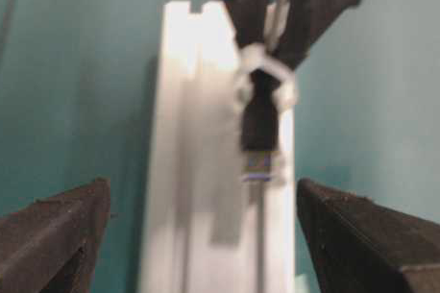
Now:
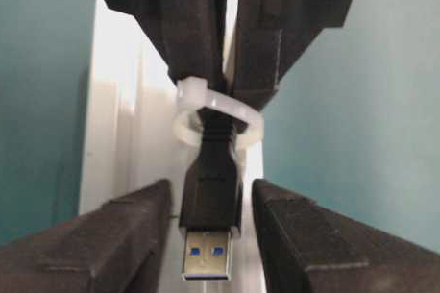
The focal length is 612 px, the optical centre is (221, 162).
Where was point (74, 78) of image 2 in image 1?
[142, 64]
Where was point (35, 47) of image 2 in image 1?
[110, 40]
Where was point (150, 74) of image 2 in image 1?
[205, 61]
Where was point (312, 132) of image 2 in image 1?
[332, 112]
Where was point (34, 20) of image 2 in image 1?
[109, 19]
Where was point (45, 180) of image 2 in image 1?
[119, 142]
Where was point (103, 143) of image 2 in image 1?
[170, 111]
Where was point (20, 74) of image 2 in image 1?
[98, 60]
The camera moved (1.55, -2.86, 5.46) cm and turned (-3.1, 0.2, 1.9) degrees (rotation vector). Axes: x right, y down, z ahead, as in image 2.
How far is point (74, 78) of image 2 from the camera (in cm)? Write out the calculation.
Same point in image 1: (142, 64)
Lens distortion: small
Corrected for the turn = (142, 64) rotated by (3.1, -0.2, -1.9) degrees = (135, 32)
Parallax in x = 135 - 74 = 61 px
Pixels from centre = 135 - 221 = -86 px
Depth = (focal length * move right - pixels from centre * move ahead) / parallax = (612 * 1.55 - (-86) * 5.46) / 61 = (948.6 - (-469.56)) / 61 = 1418.16 / 61 = 23.2 cm
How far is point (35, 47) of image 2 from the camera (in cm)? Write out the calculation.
Same point in image 1: (110, 40)
Lens distortion: small
Corrected for the turn = (110, 40) rotated by (3.1, -0.2, -1.9) degrees = (102, 9)
Parallax in x = 102 - 35 = 67 px
Pixels from centre = 102 - 221 = -119 px
Depth = (focal length * move right - pixels from centre * move ahead) / parallax = (612 * 1.55 - (-119) * 5.46) / 67 = (948.6 - (-649.74)) / 67 = 1598.34 / 67 = 23.9 cm
